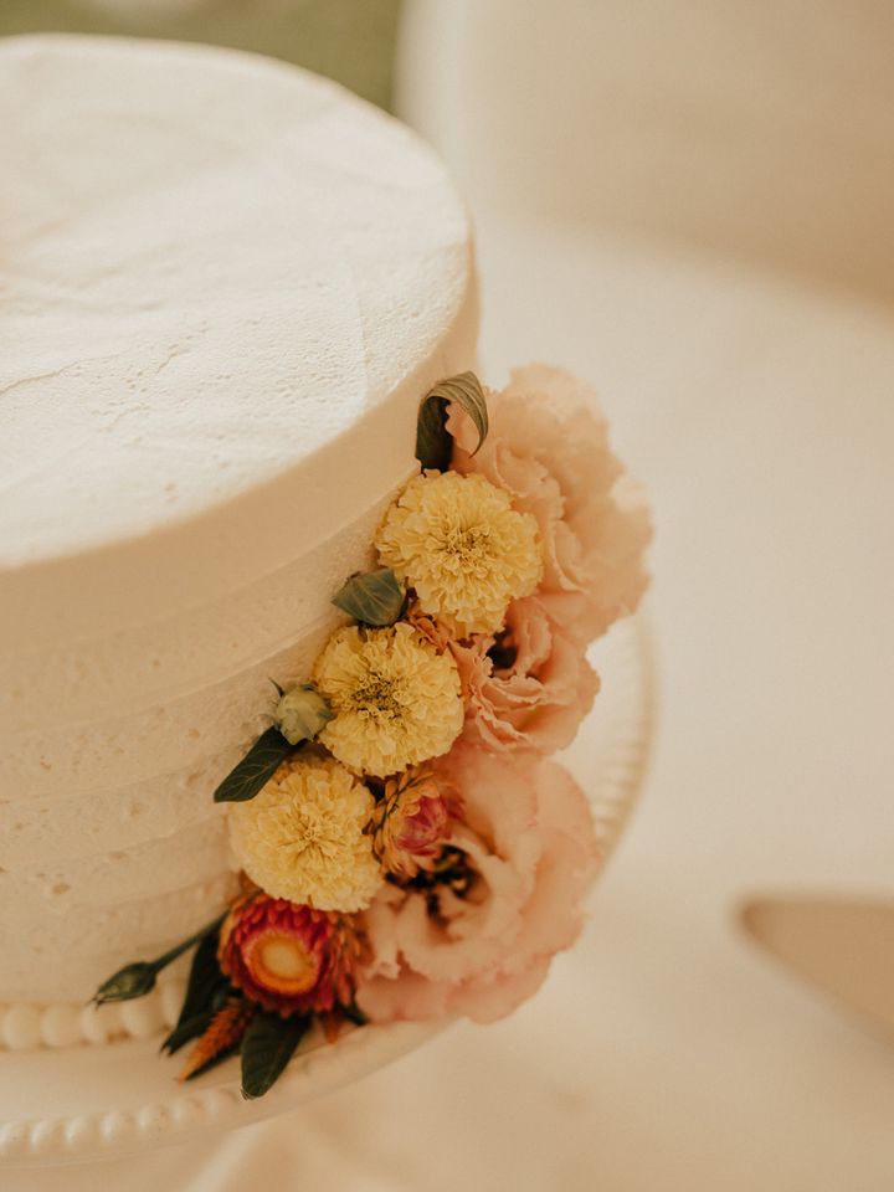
The z-distance from the camera to the green leaf seen at (203, 981) is 0.408 m.
Looking through the camera, the orange dried flower seen at (219, 1036) is about 0.400 m away.
The estimated width of the flower arrangement on cake is 0.068 m.
